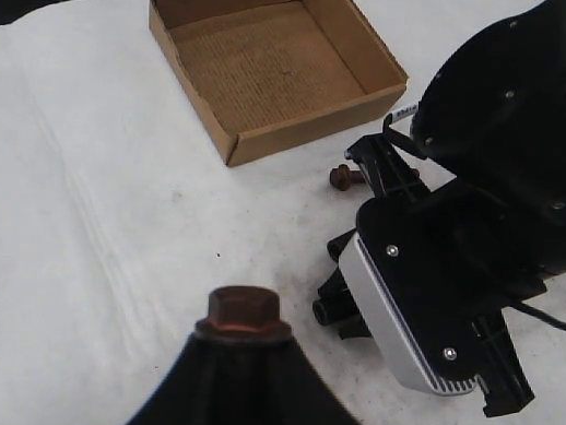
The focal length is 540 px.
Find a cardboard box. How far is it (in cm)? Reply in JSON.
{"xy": [273, 63], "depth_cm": 46.0}
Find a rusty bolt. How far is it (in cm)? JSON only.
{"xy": [242, 311], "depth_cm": 10.8}
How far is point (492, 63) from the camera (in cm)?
19.4
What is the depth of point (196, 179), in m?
0.393
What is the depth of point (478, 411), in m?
0.348
